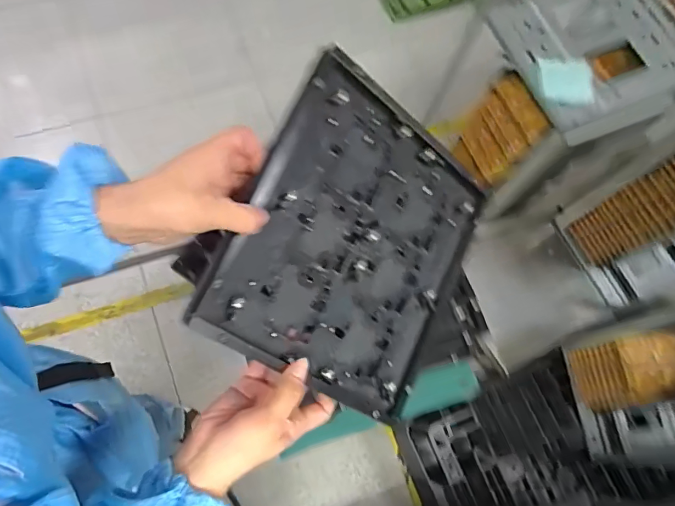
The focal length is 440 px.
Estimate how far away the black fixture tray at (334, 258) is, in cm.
40.7
